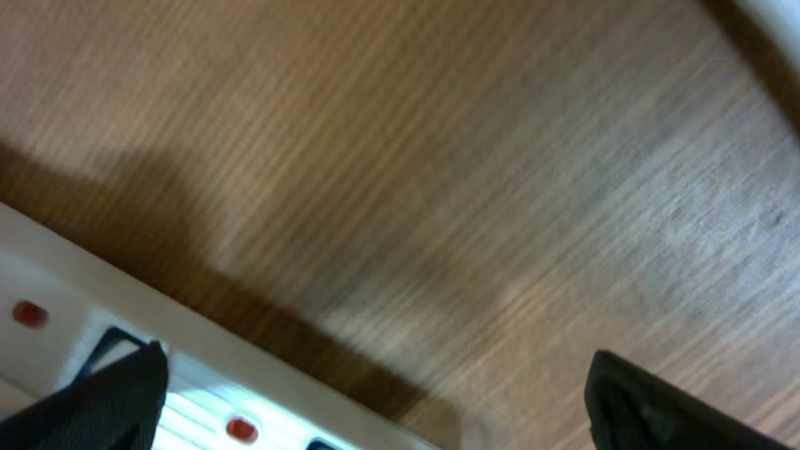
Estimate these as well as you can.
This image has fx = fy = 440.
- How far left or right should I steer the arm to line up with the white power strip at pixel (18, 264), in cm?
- 8.2 cm left, more or less.
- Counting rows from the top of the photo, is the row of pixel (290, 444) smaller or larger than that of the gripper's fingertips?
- The row number is larger for pixel (290, 444).
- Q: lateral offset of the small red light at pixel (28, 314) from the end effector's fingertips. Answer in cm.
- From here, 8.1 cm left.
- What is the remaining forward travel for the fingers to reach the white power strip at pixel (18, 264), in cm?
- 1.2 cm.
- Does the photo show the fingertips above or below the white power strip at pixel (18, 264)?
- The fingertips appear below the white power strip at pixel (18, 264) in the photo.
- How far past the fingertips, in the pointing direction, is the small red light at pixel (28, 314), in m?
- 0.009 m from the fingertips.
